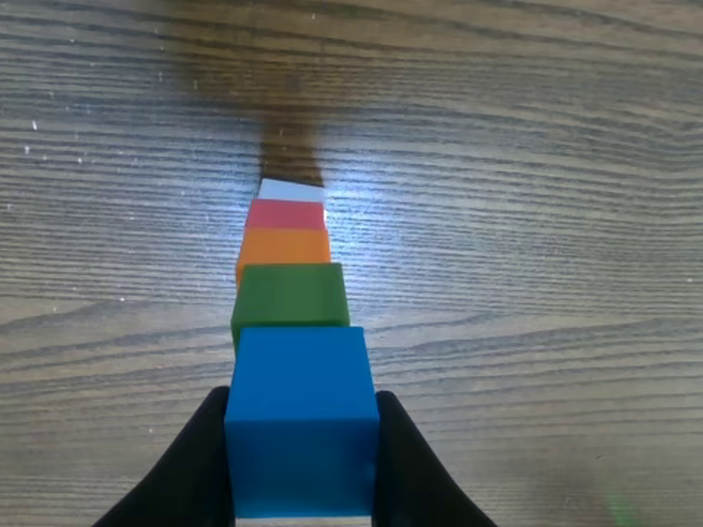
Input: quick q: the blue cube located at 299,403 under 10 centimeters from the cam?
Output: Yes.
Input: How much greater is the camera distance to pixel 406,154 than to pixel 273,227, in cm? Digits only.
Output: 4.6
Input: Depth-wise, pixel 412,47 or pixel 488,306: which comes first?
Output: pixel 412,47
